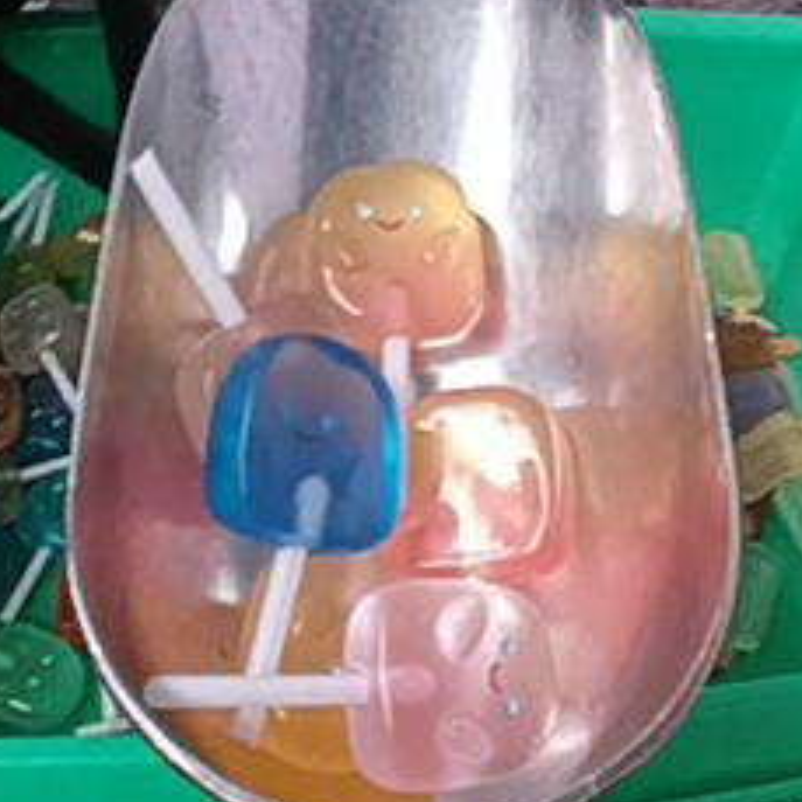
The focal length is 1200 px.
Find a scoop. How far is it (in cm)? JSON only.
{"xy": [404, 169], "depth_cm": 12.0}
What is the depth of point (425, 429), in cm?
10.6
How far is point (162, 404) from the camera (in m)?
0.104
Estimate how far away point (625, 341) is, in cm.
10.9
